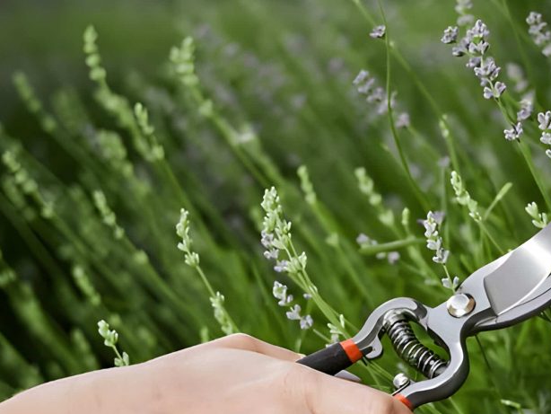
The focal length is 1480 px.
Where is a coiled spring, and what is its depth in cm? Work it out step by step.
Pixel: (413, 347)
Edges: (387, 320), (436, 375)
Apparent span = sqrt((436 - 387)**2 + (375 - 320)**2) = 74 px
Real span ~ 3.0 cm
Distance = focal length * real span / apparent span = 1480 * 3.0 / 74 = 60.0 cm
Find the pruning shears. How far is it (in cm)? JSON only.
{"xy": [460, 318], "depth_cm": 61.2}
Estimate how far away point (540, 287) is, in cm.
61.9
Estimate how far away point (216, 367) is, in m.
0.584
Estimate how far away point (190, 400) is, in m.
0.575
